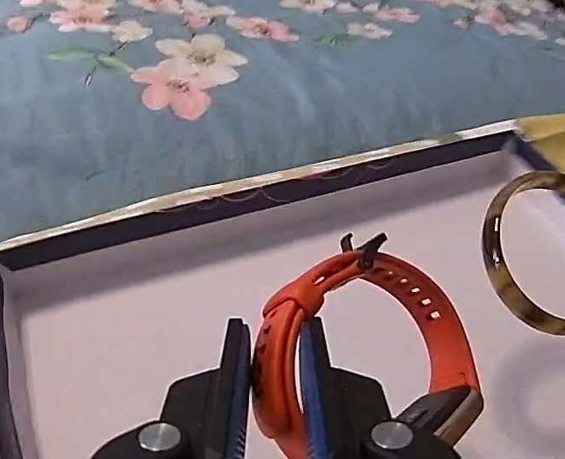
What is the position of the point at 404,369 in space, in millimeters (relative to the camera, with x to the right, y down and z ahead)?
(54, 62, 223)

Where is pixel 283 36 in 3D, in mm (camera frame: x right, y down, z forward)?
(2, -236, 617)

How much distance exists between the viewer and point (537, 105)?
1.812ft

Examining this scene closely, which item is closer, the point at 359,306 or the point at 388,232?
the point at 359,306

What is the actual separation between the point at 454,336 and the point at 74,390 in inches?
6.02

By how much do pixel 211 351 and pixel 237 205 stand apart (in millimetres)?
72

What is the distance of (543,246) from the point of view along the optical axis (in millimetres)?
281

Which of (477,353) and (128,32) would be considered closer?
(477,353)

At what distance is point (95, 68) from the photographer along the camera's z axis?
464mm

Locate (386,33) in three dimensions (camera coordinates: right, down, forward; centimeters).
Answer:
(14.0, -25.9, 66.0)

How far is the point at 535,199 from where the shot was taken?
0.30 meters

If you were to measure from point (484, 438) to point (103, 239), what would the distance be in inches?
7.48

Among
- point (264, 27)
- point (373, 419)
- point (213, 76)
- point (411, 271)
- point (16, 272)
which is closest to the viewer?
point (373, 419)

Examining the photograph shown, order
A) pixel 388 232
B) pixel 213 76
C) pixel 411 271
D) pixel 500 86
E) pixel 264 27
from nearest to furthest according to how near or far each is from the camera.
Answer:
pixel 411 271 → pixel 388 232 → pixel 213 76 → pixel 500 86 → pixel 264 27

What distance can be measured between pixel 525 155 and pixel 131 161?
0.975 ft

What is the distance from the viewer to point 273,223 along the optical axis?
26.5 centimetres

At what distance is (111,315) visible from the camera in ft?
0.76

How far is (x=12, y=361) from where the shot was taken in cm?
19.4

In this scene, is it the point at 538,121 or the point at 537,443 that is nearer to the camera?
the point at 537,443

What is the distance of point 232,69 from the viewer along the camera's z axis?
0.52 meters

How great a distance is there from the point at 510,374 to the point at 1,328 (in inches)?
8.86

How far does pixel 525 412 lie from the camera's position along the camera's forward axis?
208mm

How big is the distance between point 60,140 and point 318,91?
0.25 metres
